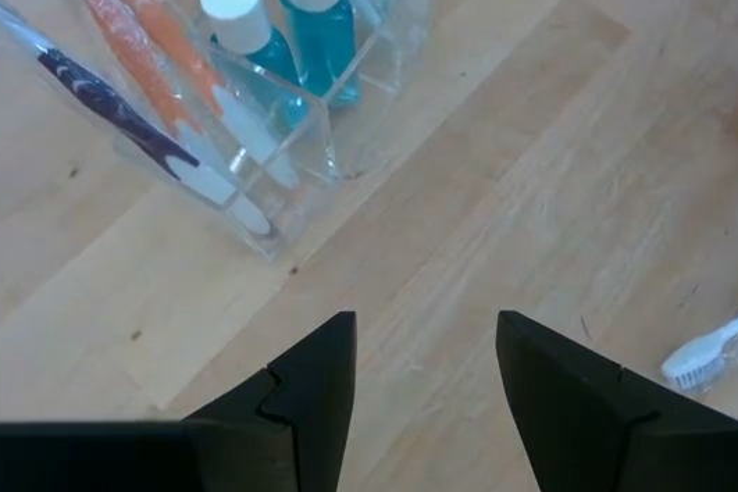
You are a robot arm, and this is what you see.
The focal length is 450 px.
what's the in-plane offset to the brush at <692, 366> from the tool tip's line
Give it in cm.
14.0 cm to the right; 7.3 cm down.
The white cap at <232, 22>: offset from the fingertips, in the hand frame? Give it in cm.
6.7 cm to the left; 7.7 cm up; 9.0 cm forward.
Estimate how far from the lens the brush at <692, 366> is. Give it in cm.
Roughly 21.7 cm.
